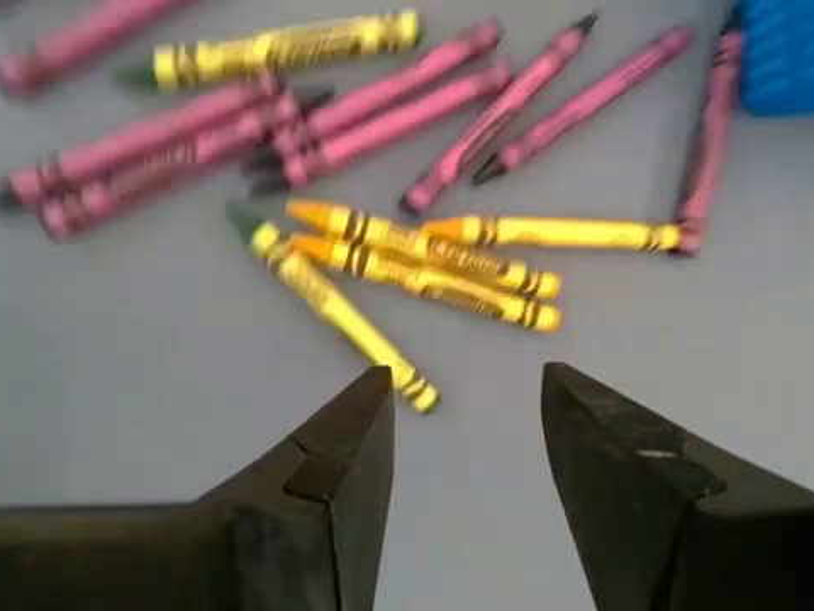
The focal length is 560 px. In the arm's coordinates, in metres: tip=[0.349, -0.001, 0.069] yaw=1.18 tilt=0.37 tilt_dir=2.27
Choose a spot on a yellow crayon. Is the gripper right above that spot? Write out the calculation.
Yellow crayon: pixel (365, 262)
Going straight down, the gripper lands at: (402, 349)
Offset right in the picture ≈ -0.013 m
Offset up in the picture ≈ 0.029 m
Picture right, in the arm's axes = (cos(yaw), sin(yaw)) = (cos(1.18), sin(1.18)) = (0.381, 0.925)
Picture up, in the arm's axes = (-sin(yaw), cos(yaw)) = (-0.925, 0.381)
Move = offset right * picture right + offset up * picture up = -0.013 * (0.381, 0.925) + 0.029 * (-0.925, 0.381) = (-0.032, -0.001) m
Target = tip + move = (0.349, -0.001) + (-0.032, -0.001) = (0.317, -0.002) m
Distance to move = sqrt((-0.032)^2 + (-0.001)^2) = 0.032 m
Lined up (within 0.02 m)? 0.032 >= 0.02, so no
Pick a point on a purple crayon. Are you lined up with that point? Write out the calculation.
Purple crayon: pixel (670, 44)
Going straight down, the gripper lands at: (402, 349)
Offset right in the picture ≈ 0.091 m
Offset up in the picture ≈ 0.105 m
Picture right, in the arm's axes = (cos(yaw), sin(yaw)) = (cos(1.18), sin(1.18)) = (0.381, 0.925)
Picture up, in the arm's axes = (-sin(yaw), cos(yaw)) = (-0.925, 0.381)
Move = offset right * picture right + offset up * picture up = 0.091 * (0.381, 0.925) + 0.105 * (-0.925, 0.381) = (-0.062, 0.124) m
Target = tip + move = (0.349, -0.001) + (-0.062, 0.124) = (0.287, 0.123) m
Distance to move = sqrt((-0.062)^2 + 0.124^2) = 0.139 m
Lined up (within 0.02 m)? 0.139 >= 0.02, so no
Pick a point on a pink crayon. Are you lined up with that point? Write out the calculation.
Pink crayon: pixel (394, 124)
Going straight down, the gripper lands at: (402, 349)
Offset right in the picture ≈ -0.005 m
Offset up in the picture ≈ 0.072 m
Picture right, in the arm's axes = (cos(yaw), sin(yaw)) = (cos(1.18), sin(1.18)) = (0.381, 0.925)
Picture up, in the arm's axes = (-sin(yaw), cos(yaw)) = (-0.925, 0.381)
Move = offset right * picture right + offset up * picture up = -0.005 * (0.381, 0.925) + 0.072 * (-0.925, 0.381) = (-0.069, 0.023) m
Target = tip + move = (0.349, -0.001) + (-0.069, 0.023) = (0.280, 0.022) m
Distance to move = sqrt((-0.069)^2 + 0.023^2) = 0.073 m
Lined up (within 0.02 m)? 0.073 >= 0.02, so no
